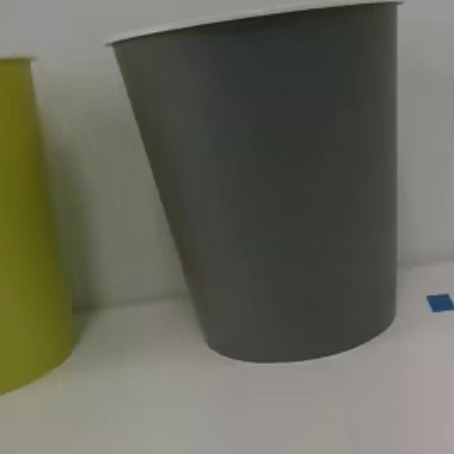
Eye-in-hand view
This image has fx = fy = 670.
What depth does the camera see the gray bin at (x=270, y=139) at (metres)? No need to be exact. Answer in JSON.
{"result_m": 0.41}

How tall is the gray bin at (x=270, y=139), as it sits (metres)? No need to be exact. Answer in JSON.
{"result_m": 0.22}

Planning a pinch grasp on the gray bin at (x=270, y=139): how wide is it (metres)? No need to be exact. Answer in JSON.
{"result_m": 0.17}

